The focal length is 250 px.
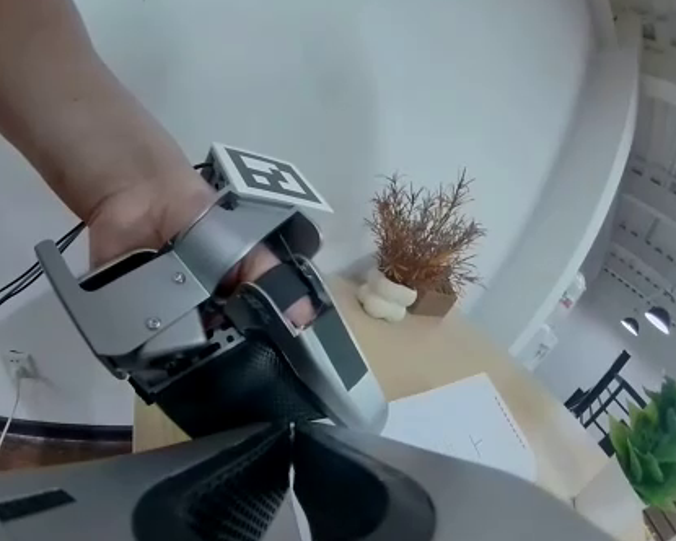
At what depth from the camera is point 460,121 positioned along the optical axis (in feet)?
1.950

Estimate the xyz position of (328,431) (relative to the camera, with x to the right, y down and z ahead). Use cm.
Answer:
(-0.2, 5.4, 7.3)

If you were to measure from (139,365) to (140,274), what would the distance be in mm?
43

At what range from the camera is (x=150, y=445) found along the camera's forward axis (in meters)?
0.109

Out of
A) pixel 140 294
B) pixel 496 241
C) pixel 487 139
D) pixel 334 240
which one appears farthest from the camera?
pixel 496 241

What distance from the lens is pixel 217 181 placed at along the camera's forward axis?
5.16 inches

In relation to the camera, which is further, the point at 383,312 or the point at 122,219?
the point at 383,312

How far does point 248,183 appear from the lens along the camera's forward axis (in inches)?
4.89

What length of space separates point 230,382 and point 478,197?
913 mm

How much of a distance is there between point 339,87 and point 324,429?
0.522m

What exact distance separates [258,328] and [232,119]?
0.387 m

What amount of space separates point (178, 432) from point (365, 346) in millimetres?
283

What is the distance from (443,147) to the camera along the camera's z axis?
0.610 meters

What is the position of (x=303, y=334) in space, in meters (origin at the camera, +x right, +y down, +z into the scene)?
(-0.016, 0.030, 0.113)

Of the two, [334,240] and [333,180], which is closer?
[333,180]

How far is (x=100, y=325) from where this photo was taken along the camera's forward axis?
73mm

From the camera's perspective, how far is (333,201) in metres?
0.530

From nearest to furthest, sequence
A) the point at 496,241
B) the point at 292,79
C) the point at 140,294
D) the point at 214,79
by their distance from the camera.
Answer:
the point at 140,294 < the point at 214,79 < the point at 292,79 < the point at 496,241

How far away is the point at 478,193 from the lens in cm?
78.1

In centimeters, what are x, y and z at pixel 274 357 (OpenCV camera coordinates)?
(-3.6, 5.1, 13.3)

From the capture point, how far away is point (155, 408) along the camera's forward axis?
13.4 cm

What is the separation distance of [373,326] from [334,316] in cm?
33.5
